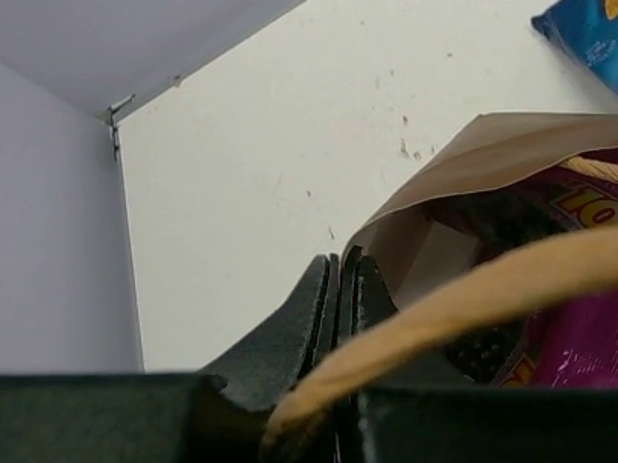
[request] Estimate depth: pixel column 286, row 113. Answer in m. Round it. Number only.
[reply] 0.58
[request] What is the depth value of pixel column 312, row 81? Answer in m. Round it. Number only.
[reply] 0.58
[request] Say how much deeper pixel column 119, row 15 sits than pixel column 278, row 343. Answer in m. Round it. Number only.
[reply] 0.54
